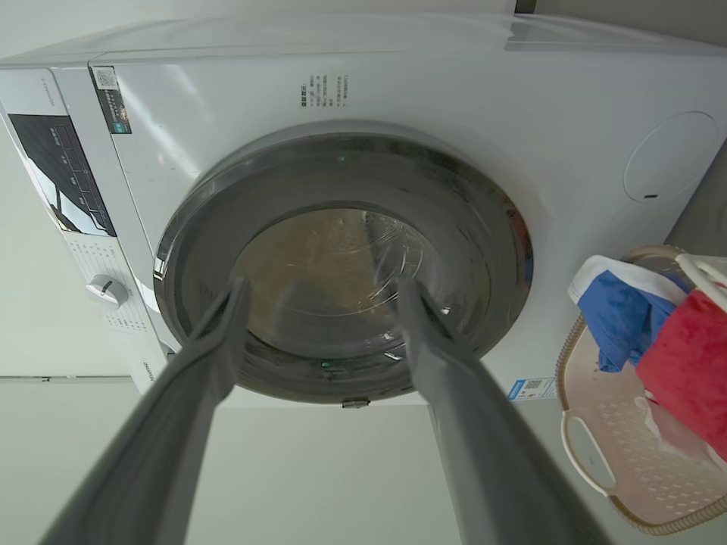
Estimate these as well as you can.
[INFO] more distant of the spot at (310, 146) / the spot at (341, 324): the spot at (341, 324)
[INFO] measured distance the spot at (234, 38) to the spot at (522, 320): 0.565m
[INFO] the spot at (263, 288) z distance from camera: 0.531m
[INFO] the spot at (113, 191) camera range: 0.408m
[INFO] the spot at (229, 518) camera distance: 1.131m
[INFO] distance camera to the spot at (522, 320): 0.619m
